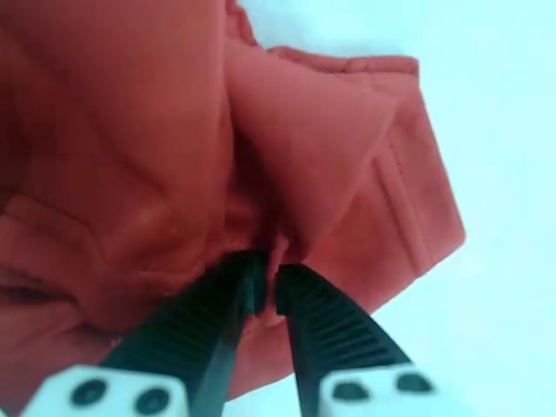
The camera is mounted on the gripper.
distance from the spot at pixel (276, 82) to the spot at pixel (350, 368), in centimetres? Write numbers in words.
=> Seven centimetres.
What's the as-the-crow-flies distance from the spot at pixel (397, 203) to the spot at pixel (193, 347), in centimetres? Write numbers in words.
=> Six centimetres.
Find the distance between the spot at pixel (344, 222) and the spot at pixel (363, 243). I need it in centimetres. Write numbers in words.
=> One centimetre.
What's the depth to the spot at pixel (193, 347), in centimetres? Write numbers in words.
=> Nine centimetres.
How far does the camera sit from the spot at pixel (363, 243), in centimetres? Write numbers in words.
=> Twelve centimetres.
camera to the spot at pixel (397, 203) distance pls
I need it in centimetres. Write numbers in words.
=> Eleven centimetres.
Which would the camera see as farther away: the spot at pixel (344, 222) or the spot at pixel (350, 368)?
=> The spot at pixel (344, 222).
If I'm looking through this camera, how far away is the spot at pixel (276, 82), in centimetres? Write numbers in words.
=> Nine centimetres.
